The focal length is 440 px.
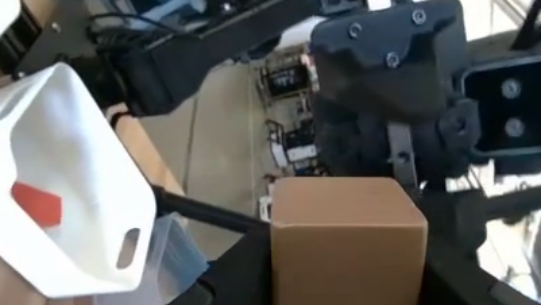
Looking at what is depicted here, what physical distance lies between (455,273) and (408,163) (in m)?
0.141

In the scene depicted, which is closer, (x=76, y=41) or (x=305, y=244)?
(x=305, y=244)

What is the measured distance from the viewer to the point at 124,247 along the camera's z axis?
0.482 metres

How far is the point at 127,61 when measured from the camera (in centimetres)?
47.8

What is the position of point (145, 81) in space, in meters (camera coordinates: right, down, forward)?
(-0.136, -0.076, 0.488)

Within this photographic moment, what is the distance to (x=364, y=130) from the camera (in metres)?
0.217

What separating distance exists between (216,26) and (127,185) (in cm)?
20.6

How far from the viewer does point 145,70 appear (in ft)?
1.586

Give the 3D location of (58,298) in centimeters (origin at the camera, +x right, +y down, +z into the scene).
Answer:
(-21.1, 14.6, 44.0)

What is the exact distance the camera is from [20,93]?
370 millimetres

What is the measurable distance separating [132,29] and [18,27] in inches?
4.58

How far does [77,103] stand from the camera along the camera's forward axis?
440mm

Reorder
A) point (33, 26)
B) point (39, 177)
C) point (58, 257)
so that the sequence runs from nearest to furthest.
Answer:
point (58, 257) < point (39, 177) < point (33, 26)

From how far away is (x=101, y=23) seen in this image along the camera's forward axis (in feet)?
1.884

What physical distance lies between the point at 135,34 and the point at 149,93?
0.073m

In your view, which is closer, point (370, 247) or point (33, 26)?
point (370, 247)

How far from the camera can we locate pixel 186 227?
606 millimetres

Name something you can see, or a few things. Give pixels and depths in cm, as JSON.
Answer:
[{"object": "plain tan cube", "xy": [348, 269], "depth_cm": 8.2}]
